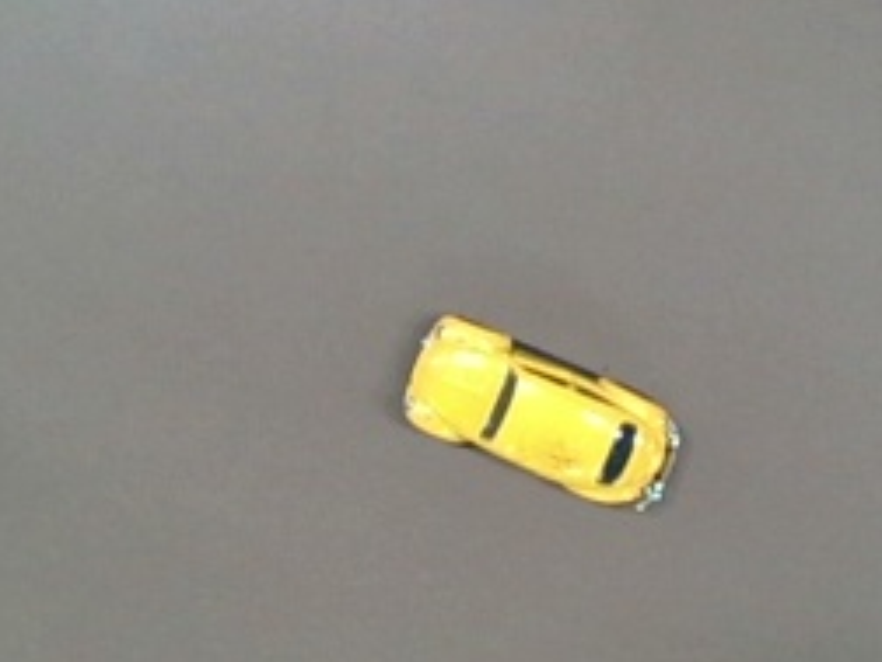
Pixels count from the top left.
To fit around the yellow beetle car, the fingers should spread 45 mm.
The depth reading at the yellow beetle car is 524 mm.
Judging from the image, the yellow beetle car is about 108 mm long.
